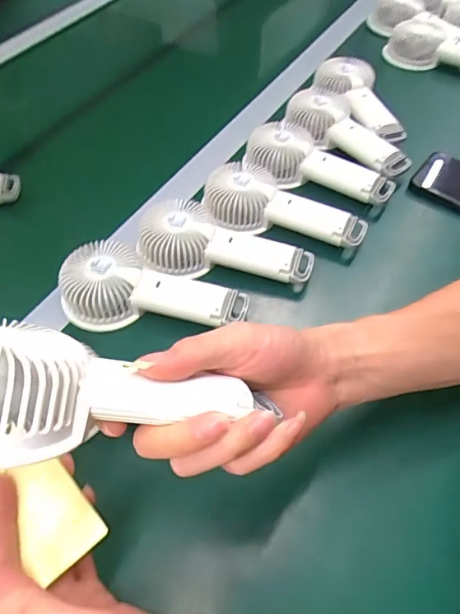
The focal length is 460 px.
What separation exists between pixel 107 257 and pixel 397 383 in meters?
0.276

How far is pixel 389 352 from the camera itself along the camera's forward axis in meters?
0.307

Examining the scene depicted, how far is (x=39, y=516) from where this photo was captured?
0.814 feet

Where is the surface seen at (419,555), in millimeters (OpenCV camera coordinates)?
(137, 180, 335)

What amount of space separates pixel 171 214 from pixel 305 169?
176 millimetres

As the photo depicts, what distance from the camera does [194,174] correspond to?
73.9 cm

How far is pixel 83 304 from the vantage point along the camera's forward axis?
1.369 ft

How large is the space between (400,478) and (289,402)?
0.499ft

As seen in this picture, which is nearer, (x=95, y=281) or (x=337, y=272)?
(x=95, y=281)

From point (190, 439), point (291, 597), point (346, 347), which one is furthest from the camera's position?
point (291, 597)

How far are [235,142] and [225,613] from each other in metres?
0.595

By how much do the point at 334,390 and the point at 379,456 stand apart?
0.116 m

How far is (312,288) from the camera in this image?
0.468 meters

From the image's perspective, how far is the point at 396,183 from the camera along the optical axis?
0.546 m

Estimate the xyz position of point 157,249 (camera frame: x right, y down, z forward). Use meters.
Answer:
(-0.071, -0.056, 0.451)

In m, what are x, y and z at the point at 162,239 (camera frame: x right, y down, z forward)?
(-0.066, -0.066, 0.449)

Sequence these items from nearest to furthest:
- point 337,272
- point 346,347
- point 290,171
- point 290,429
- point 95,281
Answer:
point 290,429 → point 346,347 → point 95,281 → point 337,272 → point 290,171

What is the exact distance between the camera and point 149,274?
1.399ft

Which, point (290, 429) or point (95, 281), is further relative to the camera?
point (95, 281)

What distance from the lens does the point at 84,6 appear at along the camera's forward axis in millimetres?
1202

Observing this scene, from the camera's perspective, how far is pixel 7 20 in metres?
0.987

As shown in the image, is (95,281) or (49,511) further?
(95,281)

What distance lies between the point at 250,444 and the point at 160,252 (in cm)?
27.2
